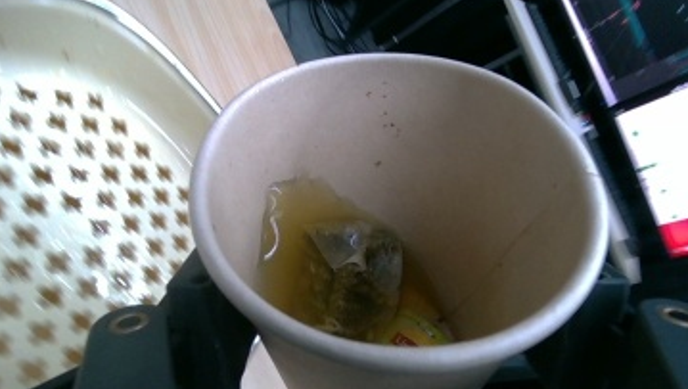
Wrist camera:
<question>Estimate how far from the lens the spot at pixel (301, 46) is. (in m) Digits only.</question>
<answer>1.71</answer>
<question>Report the depth value at the spot at pixel (85, 158). (in m) Digits only.</question>
<answer>0.15</answer>
<question>Guess how far the spot at pixel (20, 121) is from the lens. (in m) Digits only.</question>
<answer>0.14</answer>
<question>How far are the spot at pixel (85, 158) and the spot at pixel (301, 46) from each other? (in m) Digits only.</question>
<answer>1.66</answer>
<question>How far away does the spot at pixel (382, 46) sit from the point where this was shot? (in m) Digits only.</question>
<answer>2.20</answer>
<question>Say the depth of the spot at pixel (568, 23). (in m) Digits only.</question>
<answer>1.62</answer>
